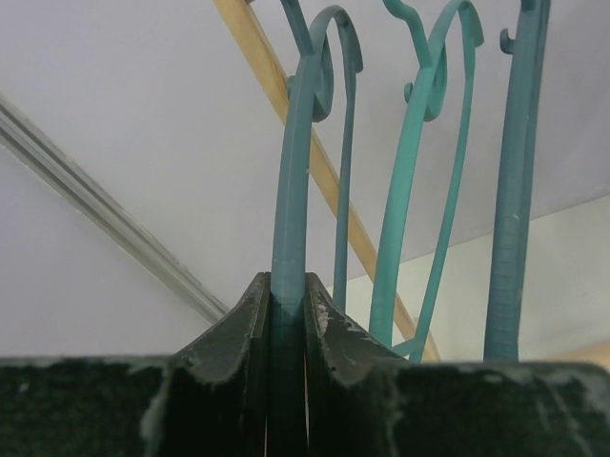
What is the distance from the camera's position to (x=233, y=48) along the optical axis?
47.4 centimetres

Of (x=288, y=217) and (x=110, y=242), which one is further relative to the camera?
(x=110, y=242)

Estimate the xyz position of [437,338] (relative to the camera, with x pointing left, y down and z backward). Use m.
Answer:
(-0.202, 0.168, -0.631)

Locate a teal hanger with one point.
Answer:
(291, 190)

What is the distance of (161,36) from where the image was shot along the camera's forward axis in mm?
458

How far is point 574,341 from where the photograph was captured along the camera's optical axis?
1.807 feet

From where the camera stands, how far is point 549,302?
596mm

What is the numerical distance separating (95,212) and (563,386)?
2.093 feet

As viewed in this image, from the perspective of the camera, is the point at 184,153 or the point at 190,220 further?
the point at 190,220

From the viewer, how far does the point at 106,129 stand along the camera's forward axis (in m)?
0.530

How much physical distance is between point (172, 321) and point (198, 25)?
0.454 metres

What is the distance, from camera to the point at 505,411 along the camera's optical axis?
0.032 meters

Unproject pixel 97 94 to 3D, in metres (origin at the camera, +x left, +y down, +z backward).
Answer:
(0.256, -0.165, -0.498)

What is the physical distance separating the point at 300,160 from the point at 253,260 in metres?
0.596

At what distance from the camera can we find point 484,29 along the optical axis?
1.557 ft

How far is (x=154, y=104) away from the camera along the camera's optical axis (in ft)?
1.682

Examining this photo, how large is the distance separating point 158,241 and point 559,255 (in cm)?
63.1

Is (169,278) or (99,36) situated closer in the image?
(99,36)
